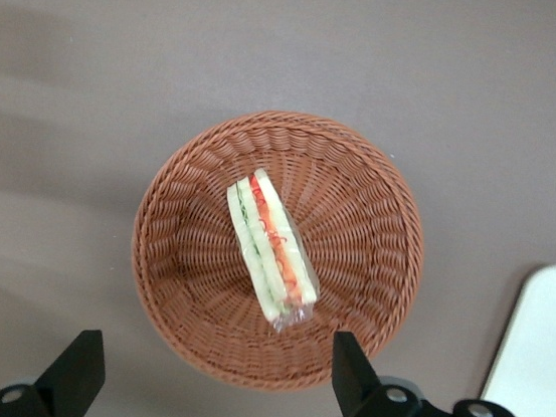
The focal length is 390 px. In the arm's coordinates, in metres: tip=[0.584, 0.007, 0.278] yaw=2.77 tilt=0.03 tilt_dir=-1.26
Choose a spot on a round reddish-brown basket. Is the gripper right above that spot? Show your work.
Round reddish-brown basket: at (349, 201)
Spot straight below the gripper: (239, 237)
Offset right in the image ≈ 0.117 m
Offset up in the image ≈ 0.024 m
Image right, in the arm's axes = (cos(yaw), sin(yaw)) = (cos(2.77), sin(2.77)) = (-0.932, 0.363)
Image up, in the arm's axes = (-sin(yaw), cos(yaw)) = (-0.363, -0.932)
Move = offset right · image right + offset up · image up = 0.117 · (-0.932, 0.363) + 0.024 · (-0.363, -0.932) = (-0.118, 0.020) m
New position = tip + move = (0.584, 0.007) + (-0.118, 0.020) = (0.466, 0.027) m
Distance to move = √((-0.118)² + 0.020²) = 0.120 m
Lined up (within 0.02 m)? 0.120 ≥ 0.02, so no
